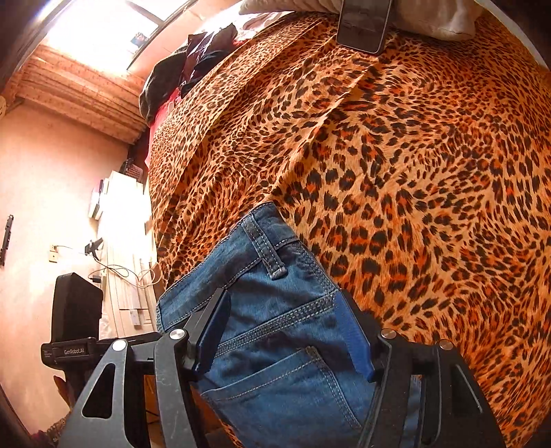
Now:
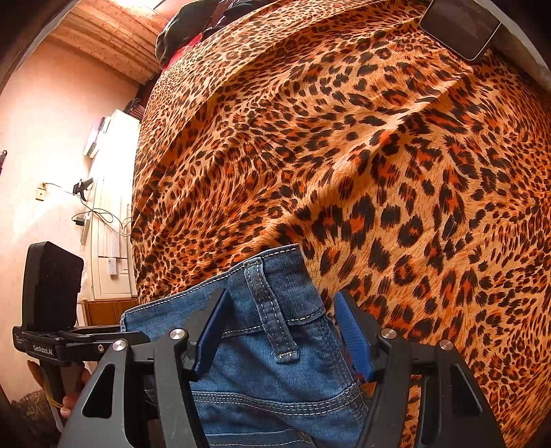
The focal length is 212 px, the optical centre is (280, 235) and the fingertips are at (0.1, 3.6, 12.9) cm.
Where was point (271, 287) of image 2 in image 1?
[260, 227]
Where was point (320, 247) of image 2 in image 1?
[292, 209]
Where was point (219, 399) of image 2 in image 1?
[239, 342]
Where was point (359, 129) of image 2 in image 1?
[301, 132]
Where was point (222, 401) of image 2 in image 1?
[242, 343]
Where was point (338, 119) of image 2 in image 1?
[287, 130]
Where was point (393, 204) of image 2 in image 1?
[331, 168]
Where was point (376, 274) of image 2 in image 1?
[332, 213]
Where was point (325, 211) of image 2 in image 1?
[290, 186]
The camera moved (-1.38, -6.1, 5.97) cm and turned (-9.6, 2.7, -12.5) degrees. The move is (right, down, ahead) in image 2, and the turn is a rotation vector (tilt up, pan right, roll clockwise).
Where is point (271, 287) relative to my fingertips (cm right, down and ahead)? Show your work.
In image 1: (260, 227)
Lens distortion: small
Corrected for the turn = (260, 227) rotated by (9.6, -2.7, 12.5) degrees = (256, 186)
Parallax in y = 186 − 287 = -101 px
Pixels from centre = 186 − 235 = -49 px
Depth = (focal length × move down − pixels from centre × move ahead) / parallax = (212 × (-6.1) − (-49) × 5.97) / (-101) = (-1293.2 − (-292.53)) / (-101) = -1000.67 / (-101) = 9.9 cm
Right of the camera = (x − centre x) × depth / focal length = (271 − 280) × 9.9 / 212 = -0.4 cm
Down from the camera = (y − centre y) × depth / focal length = (287 − 235) × 9.9 / 212 = 2.4 cm
Offset = (right, down, depth) − fingertips = (-0.4, 2.4, 9.9) − (0.1, 3.6, 12.9) = (-0.5, -1.2, -3.0) cm
If I closed now, would that point be between the fingertips? no
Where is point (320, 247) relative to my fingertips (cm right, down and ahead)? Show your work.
In image 1: (292, 209)
Lens distortion: small
Corrected for the turn = (292, 209) rotated by (9.6, -2.7, 12.5) degrees = (292, 174)
Parallax in y = 174 − 247 = -73 px
Pixels from centre = 174 − 235 = -61 px
Depth = (focal length × move down − pixels from centre × move ahead) / parallax = (212 × (-6.1) − (-61) × 5.97) / (-73) = (-1293.2 − (-364.17)) / (-73) = -929.03 / (-73) = 12.7 cm
Right of the camera = (x − centre x) × depth / focal length = (320 − 280) × 12.7 / 212 = 2.4 cm
Down from the camera = (y − centre y) × depth / focal length = (247 − 235) × 12.7 / 212 = 0.7 cm
Offset = (right, down, depth) − fingertips = (2.4, 0.7, 12.7) − (0.1, 3.6, 12.9) = (2.3, -2.9, -0.2) cm
If I closed now, would that point be between the fingertips? no
